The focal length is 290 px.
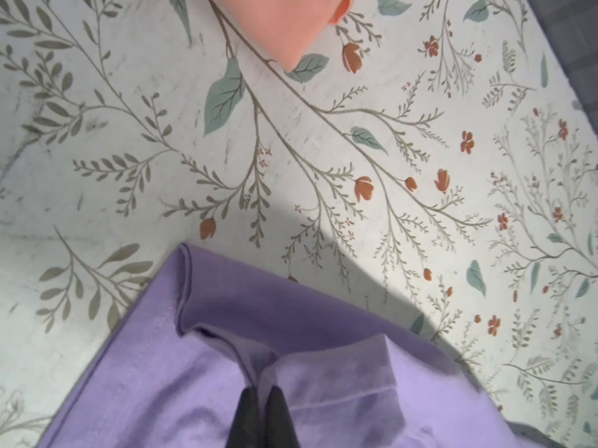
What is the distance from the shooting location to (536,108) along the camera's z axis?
297mm

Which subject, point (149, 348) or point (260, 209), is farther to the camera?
point (260, 209)

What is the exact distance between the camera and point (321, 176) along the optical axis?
17.6 cm

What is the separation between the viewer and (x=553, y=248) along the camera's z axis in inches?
12.38

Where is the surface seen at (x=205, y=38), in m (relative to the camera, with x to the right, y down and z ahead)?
(-0.046, -0.084, 0.141)

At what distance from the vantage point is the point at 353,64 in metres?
0.189

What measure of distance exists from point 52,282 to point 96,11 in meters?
0.108

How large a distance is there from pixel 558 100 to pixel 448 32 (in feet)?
0.521

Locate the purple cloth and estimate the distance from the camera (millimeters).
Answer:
(135, 406), 120 millimeters

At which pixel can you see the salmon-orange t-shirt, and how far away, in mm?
(284,12), 132 mm

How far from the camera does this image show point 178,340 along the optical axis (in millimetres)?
129

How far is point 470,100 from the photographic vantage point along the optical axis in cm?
24.9

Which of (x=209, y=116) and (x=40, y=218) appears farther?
(x=209, y=116)

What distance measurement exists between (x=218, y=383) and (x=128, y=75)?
0.140 m

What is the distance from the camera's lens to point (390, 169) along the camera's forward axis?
0.205 m

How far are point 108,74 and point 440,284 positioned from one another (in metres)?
0.237

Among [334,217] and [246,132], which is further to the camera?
[334,217]

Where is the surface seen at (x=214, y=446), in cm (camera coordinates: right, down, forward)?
(-4.2, 10.3, 13.6)

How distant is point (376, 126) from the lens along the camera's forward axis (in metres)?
0.199
